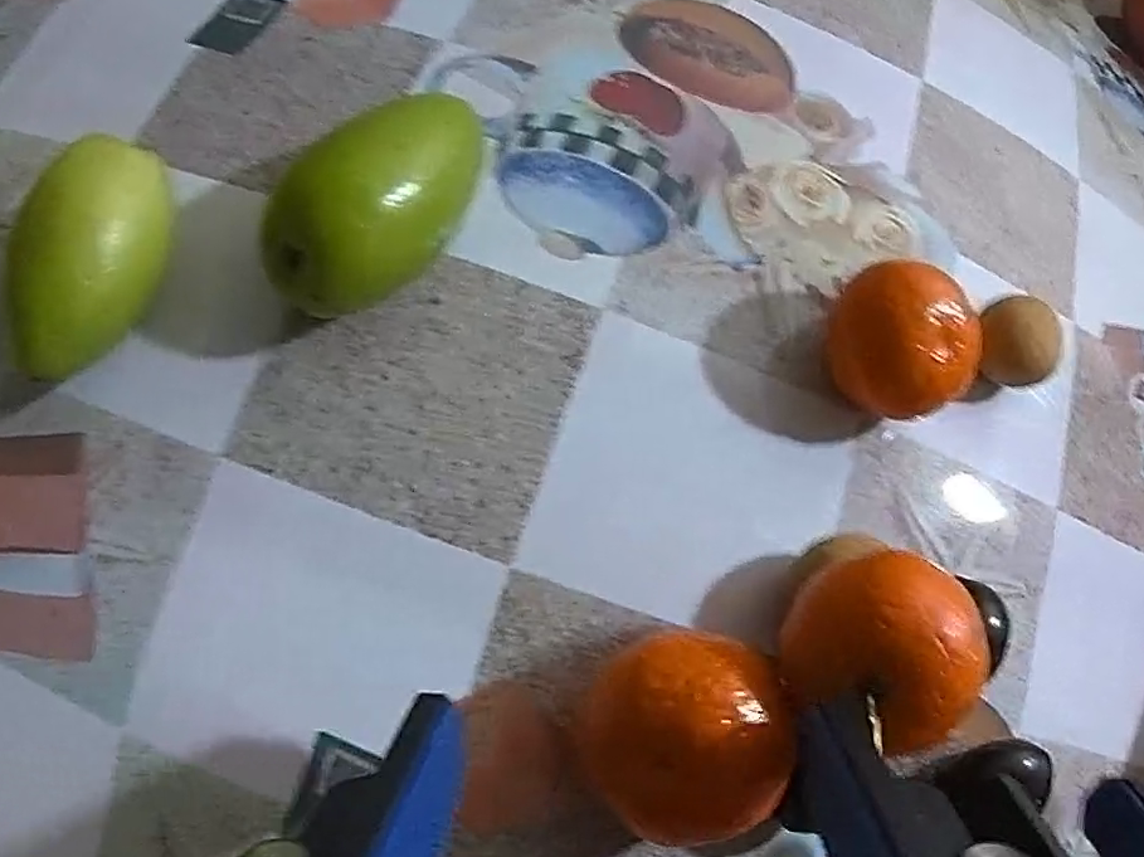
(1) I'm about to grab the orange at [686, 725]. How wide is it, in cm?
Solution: 4 centimetres
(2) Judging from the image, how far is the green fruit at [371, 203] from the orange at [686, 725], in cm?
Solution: 11 centimetres
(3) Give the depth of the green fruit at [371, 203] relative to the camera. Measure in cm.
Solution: 13 centimetres
